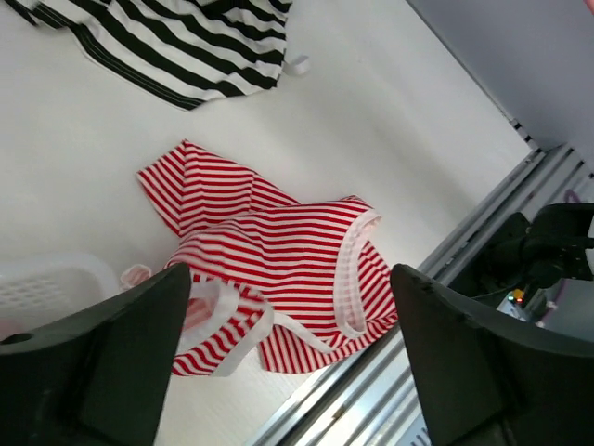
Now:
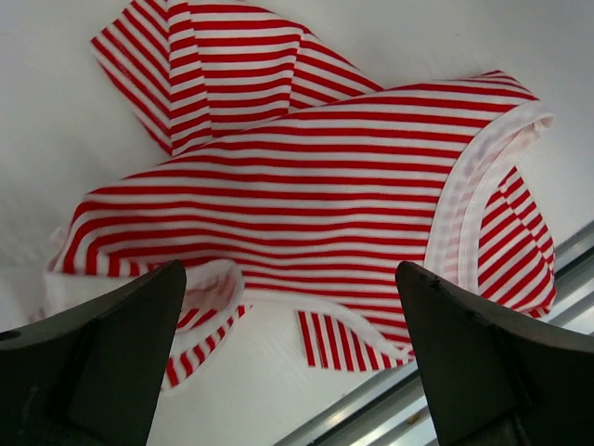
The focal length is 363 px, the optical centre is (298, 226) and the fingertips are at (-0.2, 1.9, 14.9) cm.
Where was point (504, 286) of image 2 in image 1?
[374, 301]
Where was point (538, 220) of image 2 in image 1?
[385, 267]
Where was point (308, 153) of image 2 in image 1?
[265, 234]
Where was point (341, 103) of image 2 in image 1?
[278, 210]
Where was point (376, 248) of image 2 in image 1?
[309, 284]
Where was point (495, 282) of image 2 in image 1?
[369, 299]
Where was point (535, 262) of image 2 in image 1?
[387, 287]
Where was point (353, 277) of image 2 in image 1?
[297, 302]
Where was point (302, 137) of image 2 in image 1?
[260, 226]
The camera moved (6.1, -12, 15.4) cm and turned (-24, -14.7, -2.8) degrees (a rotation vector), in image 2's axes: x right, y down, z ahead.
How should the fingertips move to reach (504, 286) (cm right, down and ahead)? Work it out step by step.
Same point in image 1: (374, 301)
Lens distortion: small
Corrected for the turn = (374, 301) rotated by (24, 14.7, 2.8) degrees = (480, 152)
Disparity in y = 152 - 286 = -134 px
Pixels from centre = 152 - 226 = -74 px
Depth = (focal length * move down - pixels from centre * move ahead) / disparity = (363 * (-12) - (-74) * 15.4) / (-134) = (-4356 - (-1139.6)) / (-134) = -3216.4 / (-134) = 24.0 cm
Right of the camera ≈ 13.8 cm
Down from the camera ≈ 4.0 cm
Offset = (right, down, depth) - fingertips = (13.8, 4.0, 24.0) - (-0.2, 1.9, 14.9) = (14.0, 2.1, 9.1) cm
Between the fingers? no
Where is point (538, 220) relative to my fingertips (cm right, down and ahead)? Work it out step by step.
Same point in image 1: (385, 267)
Lens distortion: small
Corrected for the turn = (385, 267) rotated by (24, 14.7, 2.8) degrees = (502, 114)
Disparity in y = 114 - 220 = -106 px
Pixels from centre = 114 - 226 = -112 px
Depth = (focal length * move down - pixels from centre * move ahead) / disparity = (363 * (-12) - (-112) * 15.4) / (-106) = (-4356 - (-1724.8)) / (-106) = -2631.2 / (-106) = 24.8 cm
Right of the camera ≈ 16.6 cm
Down from the camera ≈ -0.4 cm
Offset = (right, down, depth) - fingertips = (16.6, -0.4, 24.8) - (-0.2, 1.9, 14.9) = (16.8, -2.3, 9.9) cm
Between the fingers? no
